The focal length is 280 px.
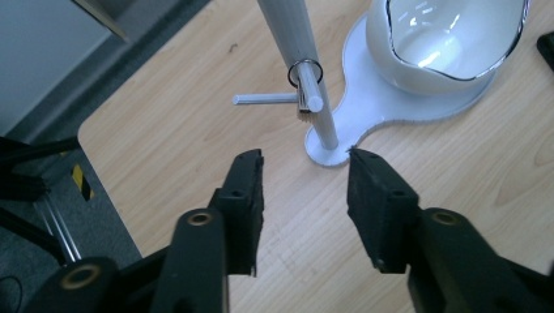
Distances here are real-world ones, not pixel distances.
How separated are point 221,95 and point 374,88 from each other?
0.670 ft

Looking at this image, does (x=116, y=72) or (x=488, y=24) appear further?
(x=116, y=72)

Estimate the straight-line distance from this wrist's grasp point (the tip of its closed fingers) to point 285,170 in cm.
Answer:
23.3

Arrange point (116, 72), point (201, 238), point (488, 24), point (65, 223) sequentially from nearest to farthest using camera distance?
point (201, 238) → point (488, 24) → point (65, 223) → point (116, 72)

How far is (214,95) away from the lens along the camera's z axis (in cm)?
40.3

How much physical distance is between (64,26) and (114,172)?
115.0cm

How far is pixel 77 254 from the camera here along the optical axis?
1.150 m

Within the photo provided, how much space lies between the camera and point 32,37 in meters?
1.124

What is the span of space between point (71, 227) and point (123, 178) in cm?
105.6

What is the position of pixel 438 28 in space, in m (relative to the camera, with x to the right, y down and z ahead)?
(0.183, -0.147, 0.320)

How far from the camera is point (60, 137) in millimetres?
1313

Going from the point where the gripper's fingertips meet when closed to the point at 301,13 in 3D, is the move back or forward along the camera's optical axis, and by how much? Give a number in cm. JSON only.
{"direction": "forward", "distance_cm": 2.5}

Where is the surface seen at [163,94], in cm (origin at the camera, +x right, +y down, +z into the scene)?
(-17.2, -9.4, 42.8)

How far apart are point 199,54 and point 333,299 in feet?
1.244

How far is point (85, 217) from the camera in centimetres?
118.8

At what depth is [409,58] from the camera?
0.321 m

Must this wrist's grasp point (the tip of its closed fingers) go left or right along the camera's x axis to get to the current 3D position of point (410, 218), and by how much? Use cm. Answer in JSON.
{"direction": "right", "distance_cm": 2.5}

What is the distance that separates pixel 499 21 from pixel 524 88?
0.271ft

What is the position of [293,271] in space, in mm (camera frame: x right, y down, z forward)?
(18, 128, 314)

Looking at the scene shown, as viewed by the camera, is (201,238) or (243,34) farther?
(243,34)

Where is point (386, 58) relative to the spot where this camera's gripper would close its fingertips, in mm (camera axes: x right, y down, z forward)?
(92, -100, 151)

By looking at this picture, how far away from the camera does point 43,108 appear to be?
1.317m

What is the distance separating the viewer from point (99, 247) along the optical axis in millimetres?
1132

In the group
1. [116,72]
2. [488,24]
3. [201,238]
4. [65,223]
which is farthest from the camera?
[116,72]

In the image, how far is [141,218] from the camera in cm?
38.4

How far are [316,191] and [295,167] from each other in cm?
3.8

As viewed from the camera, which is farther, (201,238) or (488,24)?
(488,24)
